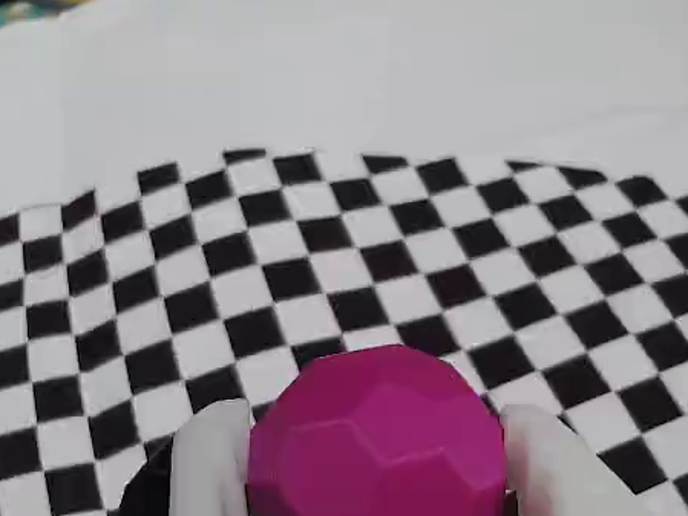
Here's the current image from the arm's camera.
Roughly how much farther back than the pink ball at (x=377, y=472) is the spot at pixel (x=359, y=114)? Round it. approximately 0.29 metres
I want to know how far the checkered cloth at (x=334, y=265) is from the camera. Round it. approximately 0.32 metres
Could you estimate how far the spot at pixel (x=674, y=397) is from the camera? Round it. approximately 0.28 metres
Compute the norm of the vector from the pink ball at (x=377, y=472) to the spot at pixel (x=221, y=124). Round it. approximately 0.31 metres
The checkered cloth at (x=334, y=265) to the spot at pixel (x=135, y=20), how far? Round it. approximately 0.24 metres
